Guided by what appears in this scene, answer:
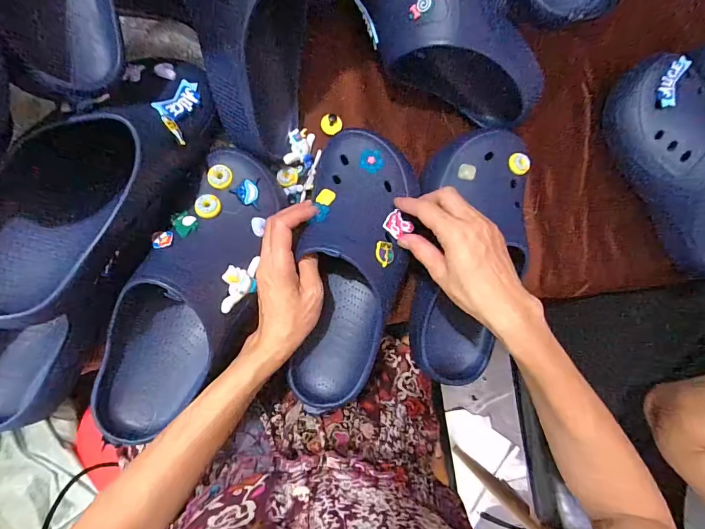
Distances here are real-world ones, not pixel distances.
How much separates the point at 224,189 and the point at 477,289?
25.7 cm

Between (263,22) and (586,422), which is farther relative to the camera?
(263,22)

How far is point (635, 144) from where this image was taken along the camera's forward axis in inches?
19.66

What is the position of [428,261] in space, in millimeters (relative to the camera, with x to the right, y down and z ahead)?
(71, -3, 365)

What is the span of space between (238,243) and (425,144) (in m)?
0.264

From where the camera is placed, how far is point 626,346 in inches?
21.77

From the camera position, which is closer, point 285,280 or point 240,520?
point 240,520

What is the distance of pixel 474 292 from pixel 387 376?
23.4 cm

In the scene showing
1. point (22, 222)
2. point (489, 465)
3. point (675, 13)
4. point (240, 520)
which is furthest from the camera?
point (489, 465)

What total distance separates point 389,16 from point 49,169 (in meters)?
0.352

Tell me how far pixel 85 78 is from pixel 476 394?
1154 mm

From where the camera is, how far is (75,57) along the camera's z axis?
29.9 cm

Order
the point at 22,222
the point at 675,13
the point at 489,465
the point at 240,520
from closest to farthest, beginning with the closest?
1. the point at 240,520
2. the point at 22,222
3. the point at 675,13
4. the point at 489,465

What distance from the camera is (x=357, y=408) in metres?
0.462

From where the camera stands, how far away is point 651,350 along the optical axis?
0.549 m

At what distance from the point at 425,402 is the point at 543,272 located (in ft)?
0.752

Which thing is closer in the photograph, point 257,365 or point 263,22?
point 257,365

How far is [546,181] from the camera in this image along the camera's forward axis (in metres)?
0.523

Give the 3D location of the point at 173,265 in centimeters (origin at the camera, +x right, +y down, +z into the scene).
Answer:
(-15.9, 0.1, 34.6)

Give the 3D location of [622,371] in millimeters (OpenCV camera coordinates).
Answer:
(386, 153, 556)

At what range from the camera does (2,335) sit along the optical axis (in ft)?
1.218

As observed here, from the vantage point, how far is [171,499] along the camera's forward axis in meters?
0.317

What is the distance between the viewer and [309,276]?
0.368m
